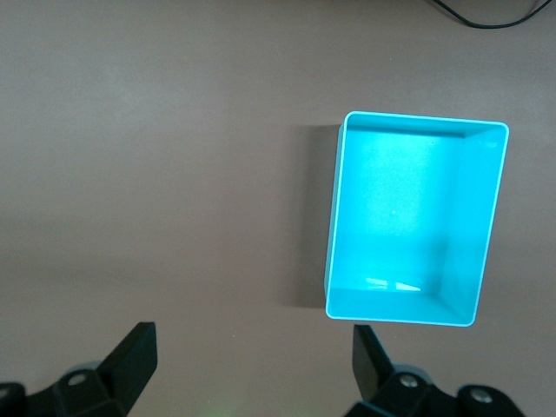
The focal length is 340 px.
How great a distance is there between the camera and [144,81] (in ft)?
1.88

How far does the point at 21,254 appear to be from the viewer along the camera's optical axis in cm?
62.7

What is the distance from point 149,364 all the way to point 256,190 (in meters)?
0.48

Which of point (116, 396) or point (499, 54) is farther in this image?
point (499, 54)

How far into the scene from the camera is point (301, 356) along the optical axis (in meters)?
0.66

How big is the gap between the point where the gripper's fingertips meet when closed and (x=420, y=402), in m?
0.09

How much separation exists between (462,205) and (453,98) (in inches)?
7.37

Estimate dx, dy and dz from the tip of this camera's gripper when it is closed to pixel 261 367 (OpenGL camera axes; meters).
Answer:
(-0.026, -0.256, -0.504)

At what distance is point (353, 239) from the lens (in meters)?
0.62

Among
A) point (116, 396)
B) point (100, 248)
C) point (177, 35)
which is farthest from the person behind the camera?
point (100, 248)

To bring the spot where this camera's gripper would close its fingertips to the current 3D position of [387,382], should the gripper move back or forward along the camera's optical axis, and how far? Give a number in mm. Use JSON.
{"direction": "back", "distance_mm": 58}

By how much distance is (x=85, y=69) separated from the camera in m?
0.57

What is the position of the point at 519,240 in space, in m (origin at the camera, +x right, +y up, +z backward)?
(0.446, -0.057, -0.622)

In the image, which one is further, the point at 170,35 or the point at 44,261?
the point at 44,261

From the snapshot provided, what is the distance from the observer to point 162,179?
0.60 m

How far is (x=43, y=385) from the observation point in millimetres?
675

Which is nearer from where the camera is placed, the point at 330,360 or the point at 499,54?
the point at 499,54

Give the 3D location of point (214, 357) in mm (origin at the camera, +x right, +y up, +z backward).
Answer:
(-131, -293, -664)

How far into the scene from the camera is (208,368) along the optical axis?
2.192ft

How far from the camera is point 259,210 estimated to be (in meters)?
0.61

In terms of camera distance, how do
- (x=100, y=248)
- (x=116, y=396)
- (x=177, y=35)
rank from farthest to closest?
(x=100, y=248) > (x=177, y=35) > (x=116, y=396)

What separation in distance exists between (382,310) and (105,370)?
521 millimetres

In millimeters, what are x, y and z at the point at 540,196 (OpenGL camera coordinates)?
(476, 24, -608)

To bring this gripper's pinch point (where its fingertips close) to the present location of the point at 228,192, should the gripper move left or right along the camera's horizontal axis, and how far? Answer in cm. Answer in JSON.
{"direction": "left", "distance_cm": 8.1}

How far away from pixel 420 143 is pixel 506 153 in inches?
6.16

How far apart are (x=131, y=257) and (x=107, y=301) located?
0.10 metres

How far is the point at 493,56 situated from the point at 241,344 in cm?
69.2
